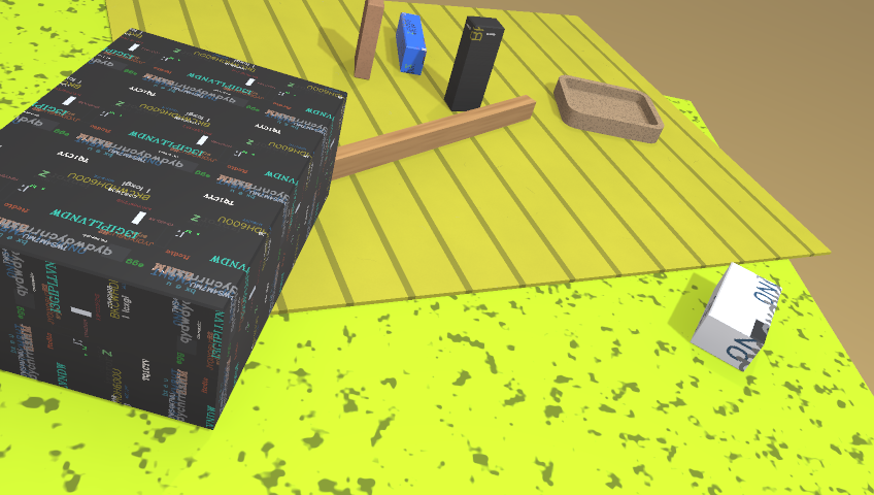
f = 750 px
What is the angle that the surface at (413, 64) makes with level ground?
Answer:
90°
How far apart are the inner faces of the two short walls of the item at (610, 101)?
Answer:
6.6 cm
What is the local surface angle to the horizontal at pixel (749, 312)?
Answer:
0°
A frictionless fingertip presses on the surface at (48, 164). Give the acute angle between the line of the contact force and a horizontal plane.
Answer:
90°
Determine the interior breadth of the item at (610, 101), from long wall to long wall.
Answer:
4.9 cm
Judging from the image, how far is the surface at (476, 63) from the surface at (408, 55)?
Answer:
6.2 cm
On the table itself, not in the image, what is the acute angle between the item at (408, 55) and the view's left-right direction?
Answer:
84°
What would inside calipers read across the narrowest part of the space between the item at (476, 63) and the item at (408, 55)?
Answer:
3.4 cm
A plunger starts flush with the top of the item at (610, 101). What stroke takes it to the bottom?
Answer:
0.8 cm
